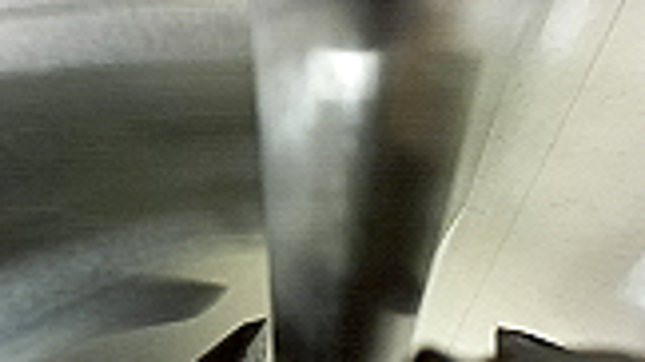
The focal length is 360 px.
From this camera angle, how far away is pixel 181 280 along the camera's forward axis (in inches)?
6.48

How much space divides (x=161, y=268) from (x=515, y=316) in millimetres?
979

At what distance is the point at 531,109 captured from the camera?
0.706 m

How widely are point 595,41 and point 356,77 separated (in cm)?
75.3

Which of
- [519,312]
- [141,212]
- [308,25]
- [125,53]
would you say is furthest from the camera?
[519,312]

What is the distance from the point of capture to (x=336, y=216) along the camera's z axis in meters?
0.073

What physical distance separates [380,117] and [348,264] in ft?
0.104

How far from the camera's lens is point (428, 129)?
4.96 inches

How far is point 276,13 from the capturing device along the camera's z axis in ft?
0.254

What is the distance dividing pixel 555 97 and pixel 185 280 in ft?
2.454

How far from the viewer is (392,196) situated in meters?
0.073

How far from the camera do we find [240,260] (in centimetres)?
19.3

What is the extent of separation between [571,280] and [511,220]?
0.178 m

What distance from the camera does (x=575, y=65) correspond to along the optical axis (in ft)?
2.108

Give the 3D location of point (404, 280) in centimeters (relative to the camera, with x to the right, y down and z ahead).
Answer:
(1.8, 2.2, 8.0)

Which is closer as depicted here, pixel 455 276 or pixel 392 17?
pixel 392 17

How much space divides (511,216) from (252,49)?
0.817m

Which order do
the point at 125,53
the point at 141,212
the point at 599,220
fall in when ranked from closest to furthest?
the point at 125,53 < the point at 141,212 < the point at 599,220

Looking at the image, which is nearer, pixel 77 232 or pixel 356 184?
pixel 356 184

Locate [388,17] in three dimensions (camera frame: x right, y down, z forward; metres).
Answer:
(0.013, -0.032, 0.069)

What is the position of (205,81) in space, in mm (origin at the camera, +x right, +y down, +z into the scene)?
(-45, -39, 139)

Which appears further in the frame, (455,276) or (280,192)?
(455,276)

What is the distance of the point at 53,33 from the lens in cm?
9.7
